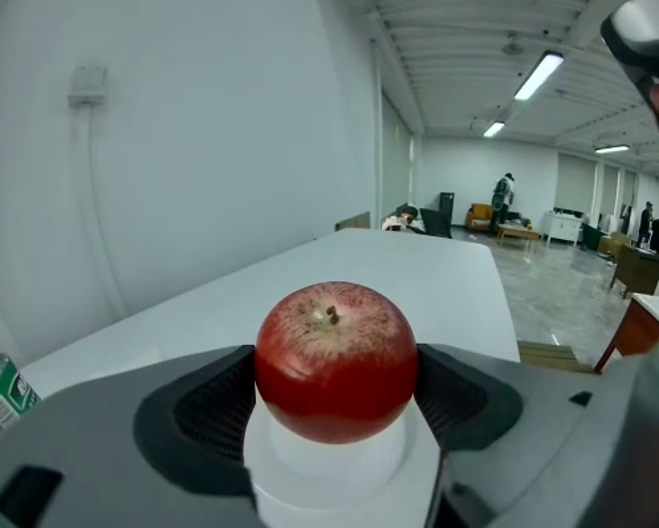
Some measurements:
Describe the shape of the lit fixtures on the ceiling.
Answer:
long, thin rectangles
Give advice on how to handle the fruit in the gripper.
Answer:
Hold it gently but firmly so it doesn't bruise or slip.
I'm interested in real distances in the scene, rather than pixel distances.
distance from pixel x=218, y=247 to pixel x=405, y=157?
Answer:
roughly 440.9cm
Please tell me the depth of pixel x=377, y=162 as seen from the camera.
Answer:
roughly 171.7cm
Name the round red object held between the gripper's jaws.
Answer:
an apple
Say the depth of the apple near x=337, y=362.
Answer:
roughly 5.9cm
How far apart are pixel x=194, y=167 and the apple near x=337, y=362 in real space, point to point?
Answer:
roughly 60.4cm
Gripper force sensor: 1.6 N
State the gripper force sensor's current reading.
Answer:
1.6 N
